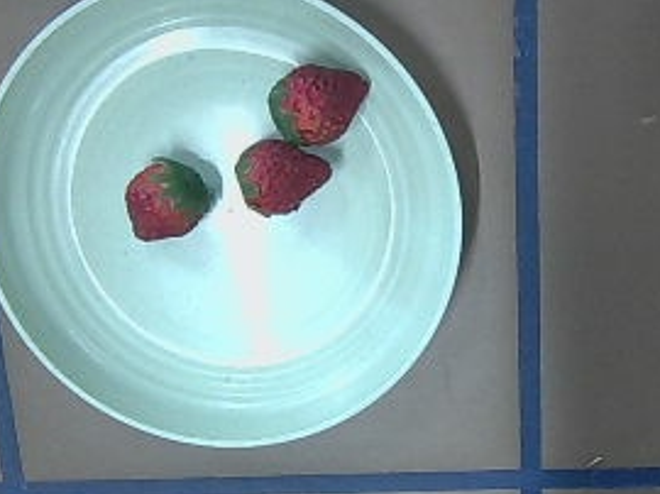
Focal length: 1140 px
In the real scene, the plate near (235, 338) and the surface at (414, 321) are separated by 3.2 in, point to point.
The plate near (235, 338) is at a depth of 20.1 in.
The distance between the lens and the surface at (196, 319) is 20.2 in.
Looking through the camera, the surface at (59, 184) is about 19.8 in away.
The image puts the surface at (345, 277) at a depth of 19.6 in.
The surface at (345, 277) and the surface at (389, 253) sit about 0.9 in from each other.
